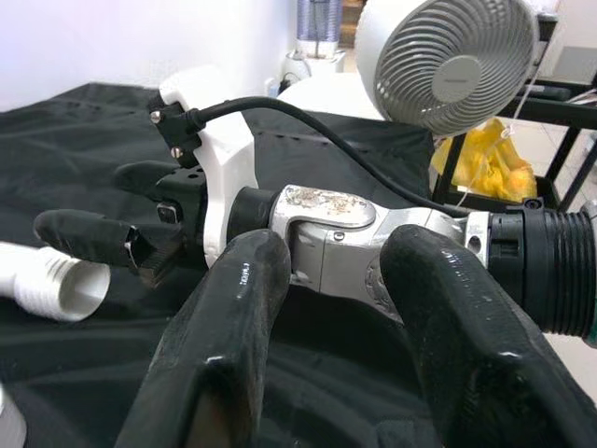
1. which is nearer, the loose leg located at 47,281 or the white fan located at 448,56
Pretty sure it's the loose leg.
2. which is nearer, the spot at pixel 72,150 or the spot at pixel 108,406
Pretty sure it's the spot at pixel 108,406.
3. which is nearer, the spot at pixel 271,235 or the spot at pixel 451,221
Pretty sure it's the spot at pixel 271,235.
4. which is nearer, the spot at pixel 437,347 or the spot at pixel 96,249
Pretty sure it's the spot at pixel 437,347.
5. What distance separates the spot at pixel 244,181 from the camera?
Around 209mm.
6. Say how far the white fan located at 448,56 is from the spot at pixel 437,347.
The distance is about 538mm.
